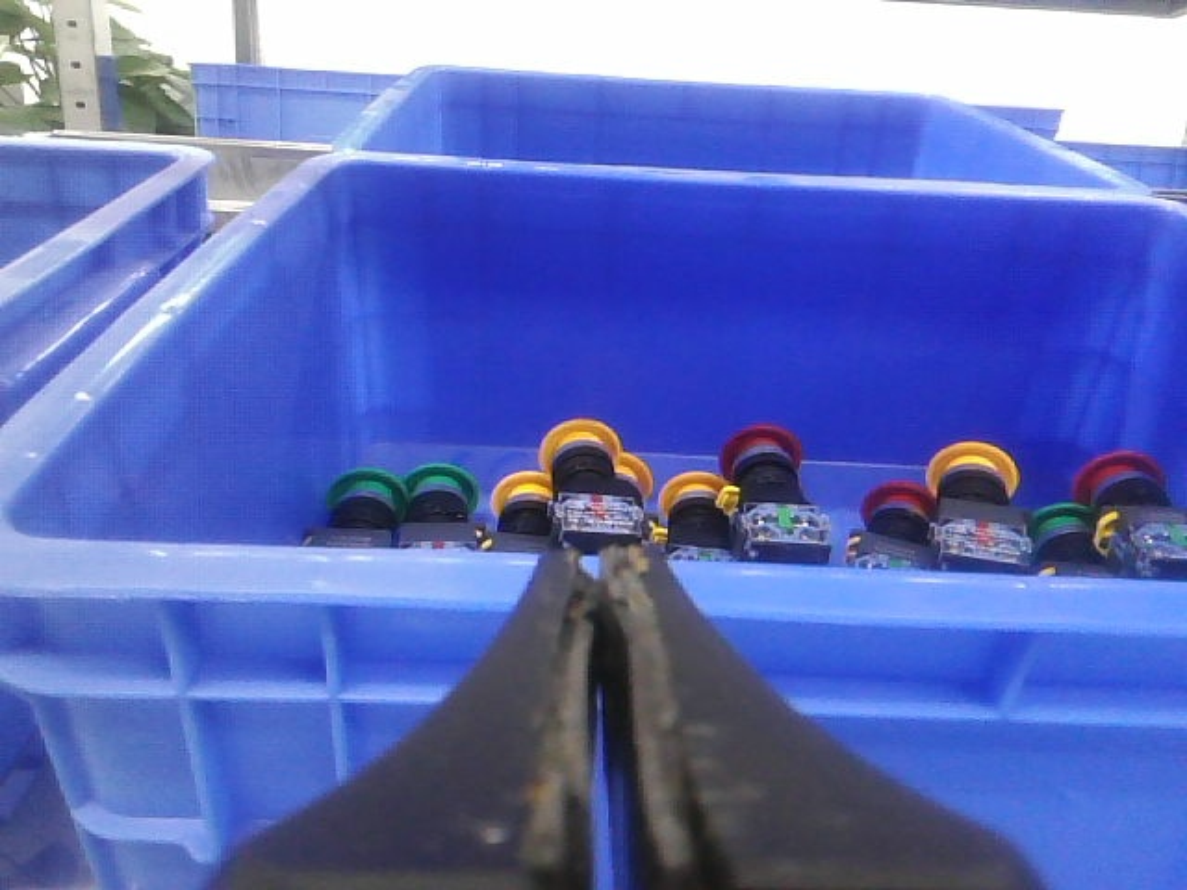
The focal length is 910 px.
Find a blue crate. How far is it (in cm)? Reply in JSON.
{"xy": [472, 112], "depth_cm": 74.3}
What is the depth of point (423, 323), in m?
0.475
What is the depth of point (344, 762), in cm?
18.4
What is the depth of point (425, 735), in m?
0.076
